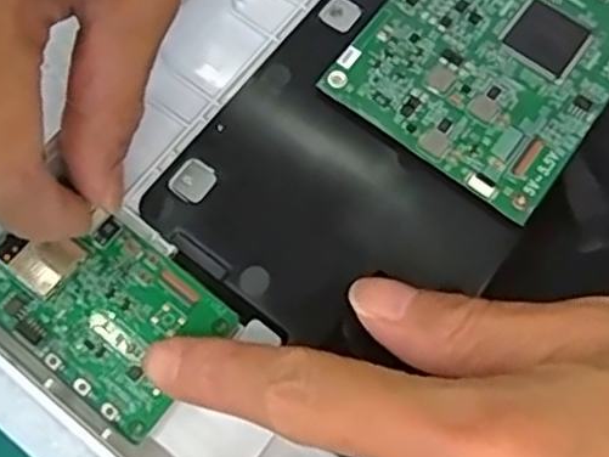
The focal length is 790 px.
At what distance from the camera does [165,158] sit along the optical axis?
225 millimetres

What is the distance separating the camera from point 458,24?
23.1 centimetres

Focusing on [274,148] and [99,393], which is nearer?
[99,393]

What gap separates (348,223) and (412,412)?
0.072 meters

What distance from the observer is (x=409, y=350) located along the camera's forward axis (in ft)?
0.610

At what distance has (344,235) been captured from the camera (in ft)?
0.708

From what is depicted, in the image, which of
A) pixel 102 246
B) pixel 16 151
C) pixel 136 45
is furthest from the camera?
pixel 102 246

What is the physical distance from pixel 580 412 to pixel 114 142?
125 millimetres

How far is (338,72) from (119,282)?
3.33 inches

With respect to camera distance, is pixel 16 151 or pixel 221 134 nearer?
pixel 16 151

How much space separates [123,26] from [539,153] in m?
0.117

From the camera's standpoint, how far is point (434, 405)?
15.5 centimetres

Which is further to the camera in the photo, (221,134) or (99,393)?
(221,134)

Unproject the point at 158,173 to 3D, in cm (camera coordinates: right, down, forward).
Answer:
(-4.1, -1.6, 22.3)

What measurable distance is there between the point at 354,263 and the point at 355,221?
0.012m

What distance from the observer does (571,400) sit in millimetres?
146

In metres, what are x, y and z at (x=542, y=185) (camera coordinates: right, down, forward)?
(0.065, -0.012, 0.215)

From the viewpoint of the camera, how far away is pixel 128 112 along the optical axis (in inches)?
7.83

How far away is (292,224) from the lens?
0.713 ft

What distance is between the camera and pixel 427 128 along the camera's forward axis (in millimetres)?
220

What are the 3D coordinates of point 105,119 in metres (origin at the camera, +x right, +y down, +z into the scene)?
(-0.050, -0.027, 0.196)

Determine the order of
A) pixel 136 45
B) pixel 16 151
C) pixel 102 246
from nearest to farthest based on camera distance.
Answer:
pixel 16 151 → pixel 136 45 → pixel 102 246
